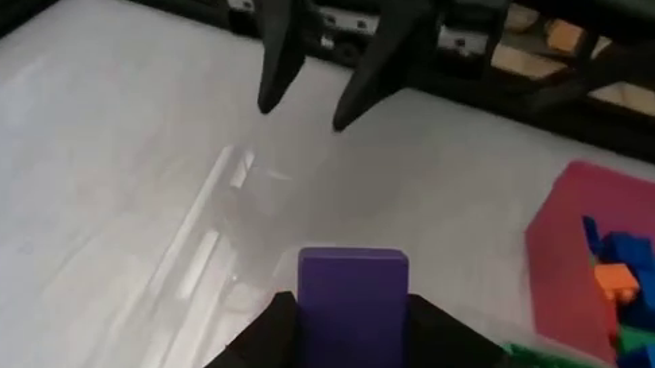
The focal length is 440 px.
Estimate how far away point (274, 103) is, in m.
0.262
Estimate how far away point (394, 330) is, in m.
0.096
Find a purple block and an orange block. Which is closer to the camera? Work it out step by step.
Purple block: pixel (353, 279), depth ~ 9.5 cm
Orange block: pixel (620, 286), depth ~ 29.9 cm
Compare the depths: 9.5 < 29.9
Closer to the camera: purple block
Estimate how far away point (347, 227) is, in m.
0.341
